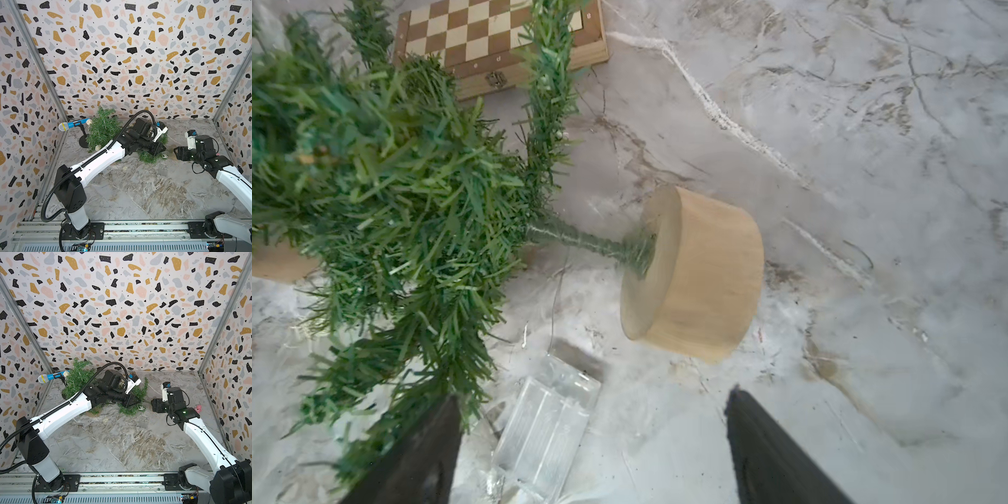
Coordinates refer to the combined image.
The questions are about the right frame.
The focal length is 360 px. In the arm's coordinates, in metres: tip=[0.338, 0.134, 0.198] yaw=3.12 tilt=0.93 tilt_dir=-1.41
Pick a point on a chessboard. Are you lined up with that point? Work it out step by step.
Chessboard: at (487, 23)
Spot straight below the gripper: (655, 398)
Offset right in the image: about -0.158 m
Offset up in the image: about 0.341 m
Image right, in the arm's axes = (cos(yaw), sin(yaw)) = (cos(3.12), sin(3.12)) = (-1.000, 0.022)
Image up, in the arm's axes = (-sin(yaw), cos(yaw)) = (-0.022, -1.000)
Move = offset right * image right + offset up * image up = -0.158 * (-1.000, 0.022) + 0.341 * (-0.022, -1.000) = (0.150, -0.344) m
New position = tip + move = (0.338, 0.134) + (0.150, -0.344) = (0.488, -0.210) m
Distance to move = sqrt(0.150^2 + (-0.344)^2) = 0.375 m
Lined up (within 0.02 m)? 0.375 >= 0.02, so no
